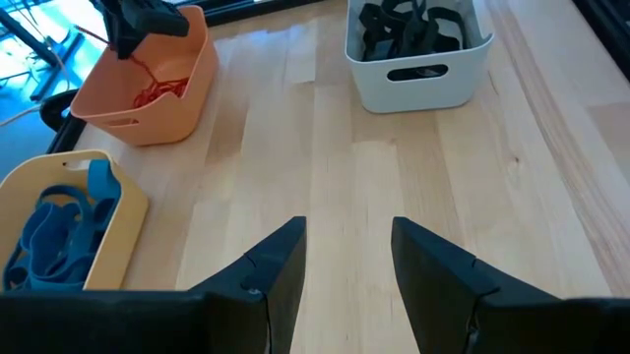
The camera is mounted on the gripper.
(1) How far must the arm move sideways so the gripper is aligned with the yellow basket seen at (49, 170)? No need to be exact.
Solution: 324 millimetres to the left
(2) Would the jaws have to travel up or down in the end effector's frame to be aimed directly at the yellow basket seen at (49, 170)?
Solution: down
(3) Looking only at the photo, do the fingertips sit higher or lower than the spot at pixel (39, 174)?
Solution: lower
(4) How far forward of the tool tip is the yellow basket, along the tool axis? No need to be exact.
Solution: ~253 millimetres
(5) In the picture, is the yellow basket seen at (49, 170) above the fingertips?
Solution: yes
